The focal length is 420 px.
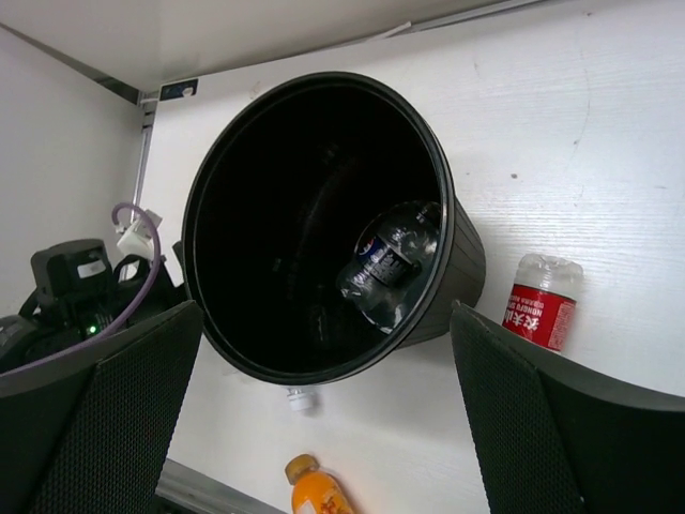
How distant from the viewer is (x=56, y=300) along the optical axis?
43.5 centimetres

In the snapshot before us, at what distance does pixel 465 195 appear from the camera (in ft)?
1.734

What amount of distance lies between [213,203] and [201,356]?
0.400m

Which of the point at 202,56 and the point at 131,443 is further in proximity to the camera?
the point at 202,56

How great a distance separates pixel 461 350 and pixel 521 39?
0.532 meters

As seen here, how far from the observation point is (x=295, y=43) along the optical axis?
0.690 m

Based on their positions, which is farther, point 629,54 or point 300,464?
point 300,464

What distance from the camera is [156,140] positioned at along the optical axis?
85.1 centimetres

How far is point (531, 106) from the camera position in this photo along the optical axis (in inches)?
19.88

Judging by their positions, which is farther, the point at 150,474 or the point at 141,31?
the point at 141,31

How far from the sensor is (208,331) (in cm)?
33.8

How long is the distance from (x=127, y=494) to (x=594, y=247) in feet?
1.580

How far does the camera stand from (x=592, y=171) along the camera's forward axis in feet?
1.514

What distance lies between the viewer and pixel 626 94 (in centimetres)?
45.6

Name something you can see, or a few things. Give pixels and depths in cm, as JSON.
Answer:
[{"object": "dark-labelled bottle", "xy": [391, 263], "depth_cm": 50.4}, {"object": "bin", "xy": [278, 237], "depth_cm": 45.2}]

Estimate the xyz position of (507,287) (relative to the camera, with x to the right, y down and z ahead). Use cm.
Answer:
(19.2, 2.8, 48.7)

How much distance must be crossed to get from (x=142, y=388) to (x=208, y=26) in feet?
2.328

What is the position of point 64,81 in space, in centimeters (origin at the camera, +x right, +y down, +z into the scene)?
(-53.0, -34.6, 78.9)
